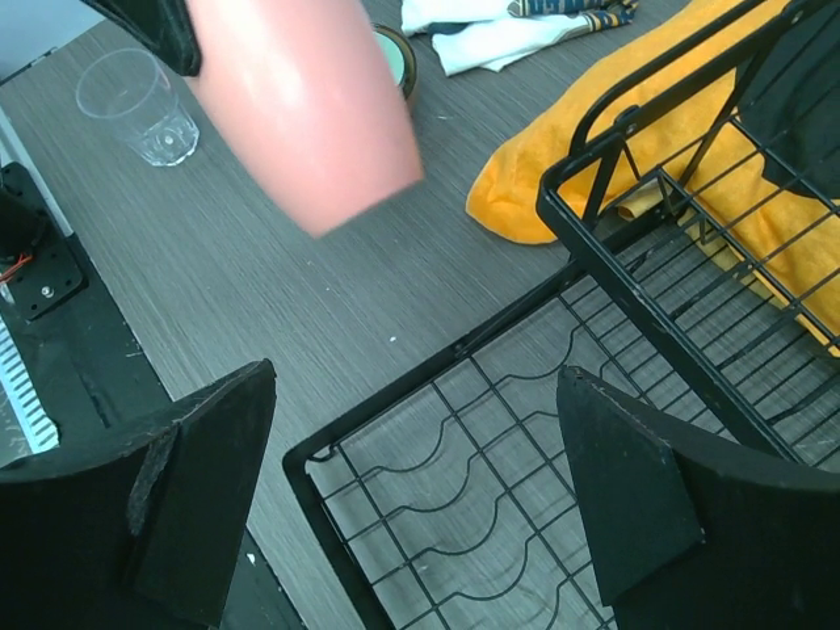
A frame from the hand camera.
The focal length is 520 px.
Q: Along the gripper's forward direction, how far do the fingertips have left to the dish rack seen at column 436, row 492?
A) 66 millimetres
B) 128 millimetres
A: A) 66 millimetres
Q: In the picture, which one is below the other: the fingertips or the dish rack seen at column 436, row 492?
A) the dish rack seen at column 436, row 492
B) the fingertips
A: A) the dish rack seen at column 436, row 492
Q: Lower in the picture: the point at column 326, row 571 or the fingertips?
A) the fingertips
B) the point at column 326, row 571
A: B) the point at column 326, row 571
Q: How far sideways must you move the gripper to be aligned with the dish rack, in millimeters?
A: right 13 millimetres
